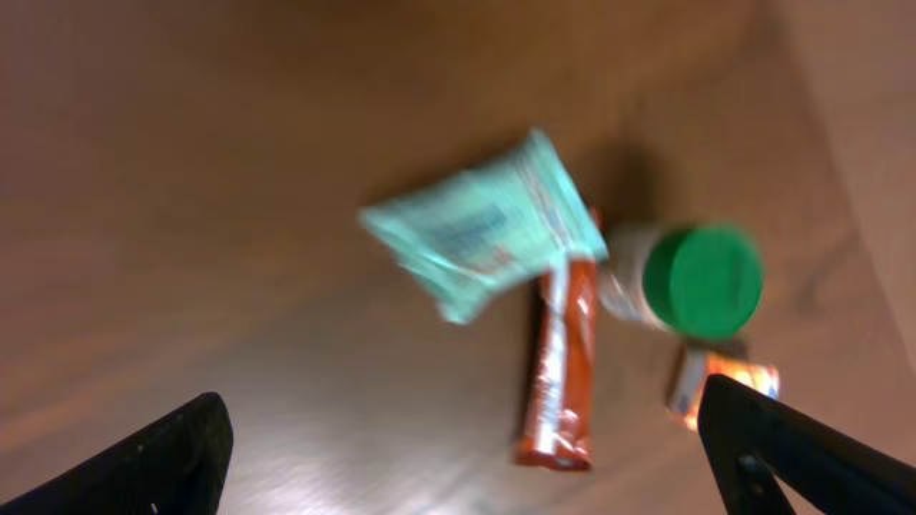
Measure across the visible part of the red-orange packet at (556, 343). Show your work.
Real size ≈ 13.8 cm
Edge pixels: (552, 468), (559, 265)
Apparent size = √((559 − 552)² + (468 − 265)²) = 203 px
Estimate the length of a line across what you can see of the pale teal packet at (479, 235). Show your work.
Real size ≈ 12.1 cm
Edge pixels: (408, 269), (576, 190)
Apparent size = √((576 − 408)² + (269 − 190)²) = 186 px
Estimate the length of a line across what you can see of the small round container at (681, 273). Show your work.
Real size ≈ 5.9 cm
Edge pixels: (680, 228), (680, 332)
Apparent size = 332 − 228 = 104 px
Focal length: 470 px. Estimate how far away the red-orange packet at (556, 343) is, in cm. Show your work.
Distance = focal length × real size ÷ apparent size = 470 × 13.8 ÷ 203 = 32.0 cm
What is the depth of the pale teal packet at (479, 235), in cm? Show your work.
Distance = focal length × real size ÷ apparent size = 470 × 12.1 ÷ 186 = 30.6 cm
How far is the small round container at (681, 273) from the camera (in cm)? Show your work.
Distance = focal length × real size ÷ apparent size = 470 × 5.9 ÷ 104 = 26.7 cm
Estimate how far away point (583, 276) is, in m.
0.306
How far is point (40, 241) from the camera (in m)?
0.247
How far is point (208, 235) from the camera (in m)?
0.269
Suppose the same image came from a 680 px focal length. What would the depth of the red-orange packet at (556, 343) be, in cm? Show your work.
Distance = focal length × real size ÷ apparent size = 680 × 13.8 ÷ 203 = 46.2 cm
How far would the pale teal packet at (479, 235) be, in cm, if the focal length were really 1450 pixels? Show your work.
Distance = focal length × real size ÷ apparent size = 1450 × 12.1 ÷ 186 = 94.3 cm
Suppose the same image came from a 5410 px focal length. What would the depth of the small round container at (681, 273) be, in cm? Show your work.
Distance = focal length × real size ÷ apparent size = 5410 × 5.9 ÷ 104 = 306.9 cm
